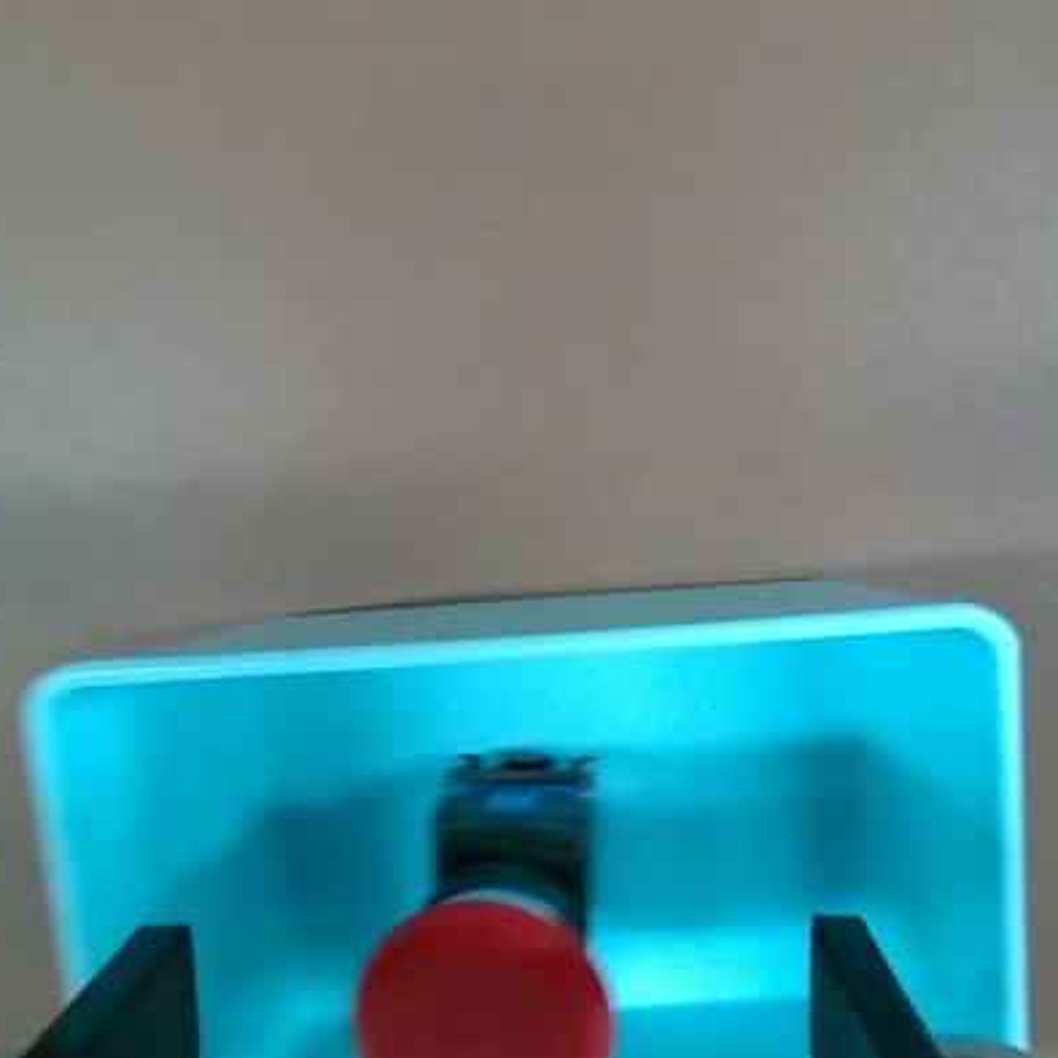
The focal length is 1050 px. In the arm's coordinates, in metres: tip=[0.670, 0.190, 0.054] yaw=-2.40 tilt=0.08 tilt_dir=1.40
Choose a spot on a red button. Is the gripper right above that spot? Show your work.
Red button: at (485, 1027)
Where the gripper would land: (508, 944)
Gap right in the image ≈ -0.001 m
Gap up in the image ≈ -0.001 m
Image right, in the arm's axes = (cos(yaw), sin(yaw)) = (cos(-2.40), sin(-2.40)) = (-0.737, -0.675)
Image up, in the arm's axes = (-sin(yaw), cos(yaw)) = (0.675, -0.737)
Move = gap right × image right + gap up × image up = -0.001 × (-0.737, -0.675) + (-0.001) × (0.675, -0.737) = (0.000, 0.001) m
New position = tip + move = (0.670, 0.190) + (0.000, 0.001) = (0.670, 0.191) m
Distance to move = √(0.000² + 0.001²) = 0.001 m
Lined up (within 0.02 m)? 0.001 < 0.02, so yes
